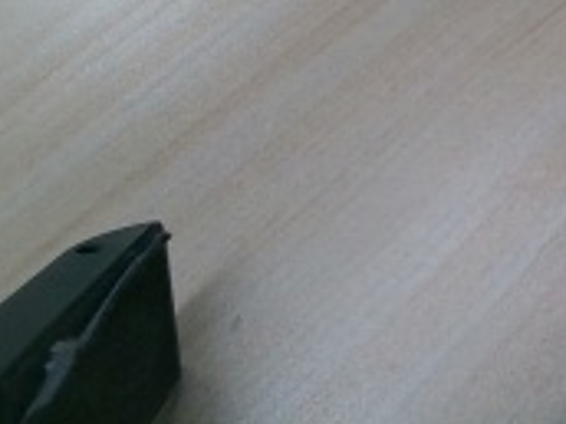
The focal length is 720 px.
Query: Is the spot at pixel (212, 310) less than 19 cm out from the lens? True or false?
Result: true
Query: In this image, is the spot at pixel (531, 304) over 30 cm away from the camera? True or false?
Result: false
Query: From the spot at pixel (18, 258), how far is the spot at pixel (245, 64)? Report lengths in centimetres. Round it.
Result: ~5 cm
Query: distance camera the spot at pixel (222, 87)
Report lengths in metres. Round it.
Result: ~0.13 m
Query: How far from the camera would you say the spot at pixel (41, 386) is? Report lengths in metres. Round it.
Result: ~0.07 m
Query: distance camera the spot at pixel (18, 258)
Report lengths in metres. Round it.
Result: ~0.12 m
